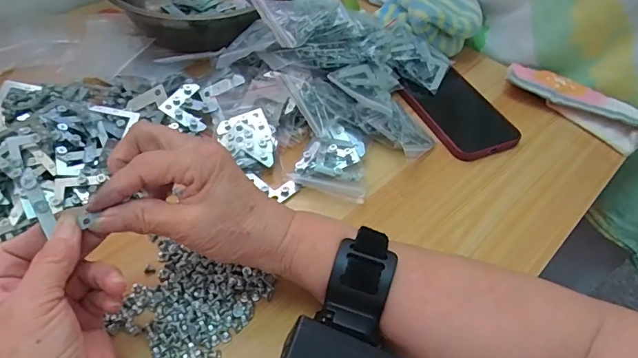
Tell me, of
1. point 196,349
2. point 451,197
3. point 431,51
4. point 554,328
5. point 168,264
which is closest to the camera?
point 554,328

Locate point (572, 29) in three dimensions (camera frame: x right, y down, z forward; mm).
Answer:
(279, -165, 476)

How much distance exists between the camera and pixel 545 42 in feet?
1.66

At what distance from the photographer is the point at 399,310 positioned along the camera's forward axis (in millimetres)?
254

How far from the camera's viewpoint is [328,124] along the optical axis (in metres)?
0.40

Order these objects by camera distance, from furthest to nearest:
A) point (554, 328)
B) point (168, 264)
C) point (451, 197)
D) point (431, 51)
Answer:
point (431, 51), point (451, 197), point (168, 264), point (554, 328)

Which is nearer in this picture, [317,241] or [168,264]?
[317,241]

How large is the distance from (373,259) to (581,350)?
0.408 ft

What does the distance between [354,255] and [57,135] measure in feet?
0.88

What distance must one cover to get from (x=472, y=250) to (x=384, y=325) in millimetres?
131

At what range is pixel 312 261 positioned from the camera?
25.9 cm

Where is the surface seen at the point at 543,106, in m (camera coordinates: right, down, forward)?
(0.248, -0.080, 0.476)

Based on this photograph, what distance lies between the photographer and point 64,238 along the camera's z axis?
0.765 ft

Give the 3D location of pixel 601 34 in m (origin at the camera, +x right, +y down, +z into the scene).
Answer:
(0.296, -0.151, 0.452)

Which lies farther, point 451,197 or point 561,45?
point 561,45

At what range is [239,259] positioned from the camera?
257 mm

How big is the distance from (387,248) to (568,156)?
11.07 inches

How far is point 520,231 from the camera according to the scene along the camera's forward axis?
14.64 inches

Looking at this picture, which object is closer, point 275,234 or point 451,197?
point 275,234

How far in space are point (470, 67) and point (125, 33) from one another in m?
0.42

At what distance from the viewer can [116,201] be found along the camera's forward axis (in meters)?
0.25

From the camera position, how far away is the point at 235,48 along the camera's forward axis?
1.421ft

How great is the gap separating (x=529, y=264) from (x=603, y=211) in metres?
0.25
